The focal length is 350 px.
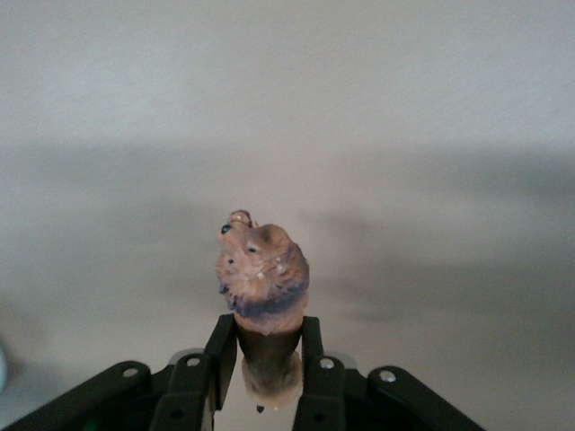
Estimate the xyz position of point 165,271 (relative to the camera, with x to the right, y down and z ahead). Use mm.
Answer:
(-96, 40, 269)

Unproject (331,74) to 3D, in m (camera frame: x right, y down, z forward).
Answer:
(0.027, -0.094, 0.227)

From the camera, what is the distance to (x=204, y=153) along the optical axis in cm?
24.5

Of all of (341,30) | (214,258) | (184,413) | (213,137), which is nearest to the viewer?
(184,413)

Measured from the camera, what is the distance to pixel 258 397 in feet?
0.484

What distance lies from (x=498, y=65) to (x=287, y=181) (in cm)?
15.3

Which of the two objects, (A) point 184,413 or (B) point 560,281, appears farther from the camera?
(B) point 560,281

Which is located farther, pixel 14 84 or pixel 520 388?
pixel 520 388

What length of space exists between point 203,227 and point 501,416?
27.8 centimetres

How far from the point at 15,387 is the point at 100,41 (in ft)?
0.987

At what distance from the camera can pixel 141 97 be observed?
239mm

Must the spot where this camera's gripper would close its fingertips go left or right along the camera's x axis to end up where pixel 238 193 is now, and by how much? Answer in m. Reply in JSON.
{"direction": "left", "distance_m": 0.027}

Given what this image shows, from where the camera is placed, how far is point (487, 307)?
0.255 m

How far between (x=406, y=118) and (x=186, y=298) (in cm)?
20.8

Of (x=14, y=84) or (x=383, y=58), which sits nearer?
(x=383, y=58)

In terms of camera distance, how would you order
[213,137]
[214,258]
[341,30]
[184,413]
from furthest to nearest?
[214,258] → [213,137] → [341,30] → [184,413]

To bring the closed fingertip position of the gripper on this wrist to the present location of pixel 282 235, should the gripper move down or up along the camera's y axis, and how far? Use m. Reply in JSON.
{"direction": "up", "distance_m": 0.056}

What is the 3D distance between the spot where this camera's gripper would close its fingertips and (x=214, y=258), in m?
0.114

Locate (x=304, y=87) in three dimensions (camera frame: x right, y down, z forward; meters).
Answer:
(0.009, -0.087, 0.230)

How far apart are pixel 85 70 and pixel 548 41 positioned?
0.986 feet

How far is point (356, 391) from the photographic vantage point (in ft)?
0.364

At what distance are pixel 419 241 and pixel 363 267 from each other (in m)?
0.044

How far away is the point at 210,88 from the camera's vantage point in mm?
234

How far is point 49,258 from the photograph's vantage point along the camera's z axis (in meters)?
0.274

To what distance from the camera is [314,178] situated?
24.3cm

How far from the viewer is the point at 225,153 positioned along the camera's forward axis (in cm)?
24.4

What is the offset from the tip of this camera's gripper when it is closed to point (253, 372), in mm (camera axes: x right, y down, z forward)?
(-5, 1, -20)
